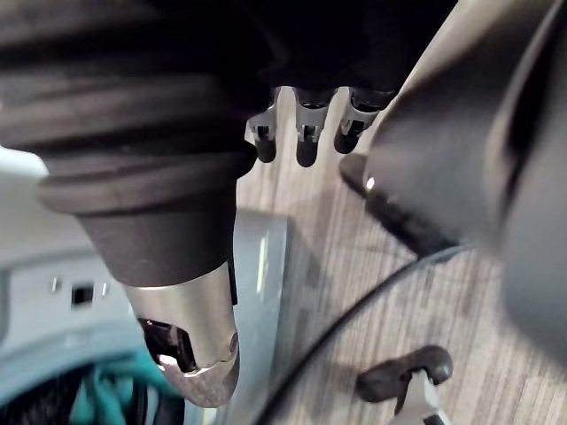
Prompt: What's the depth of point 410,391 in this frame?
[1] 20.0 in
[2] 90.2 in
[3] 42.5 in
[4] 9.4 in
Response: [1] 20.0 in

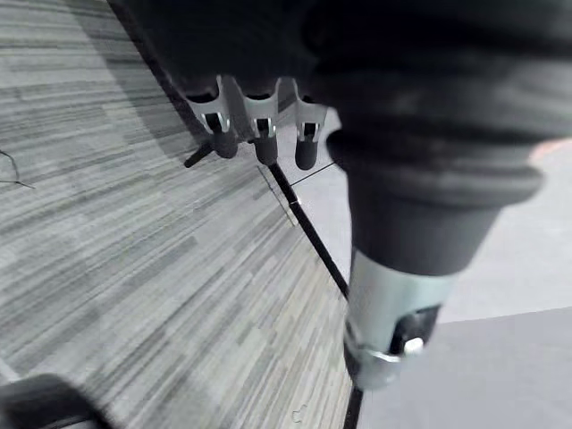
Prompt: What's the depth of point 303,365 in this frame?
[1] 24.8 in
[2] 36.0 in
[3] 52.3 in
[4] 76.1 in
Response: [2] 36.0 in

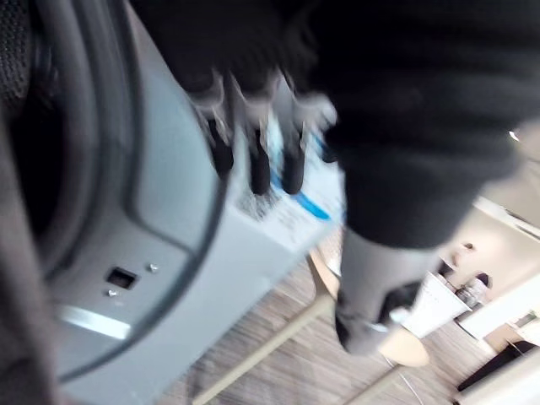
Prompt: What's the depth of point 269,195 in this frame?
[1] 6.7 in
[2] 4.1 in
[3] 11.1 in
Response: [1] 6.7 in

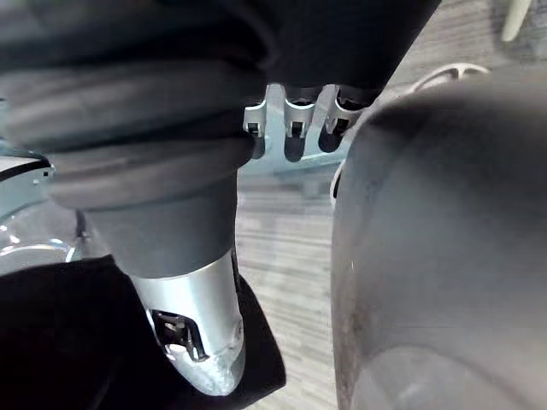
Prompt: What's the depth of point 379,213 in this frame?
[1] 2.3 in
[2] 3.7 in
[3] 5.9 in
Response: [2] 3.7 in

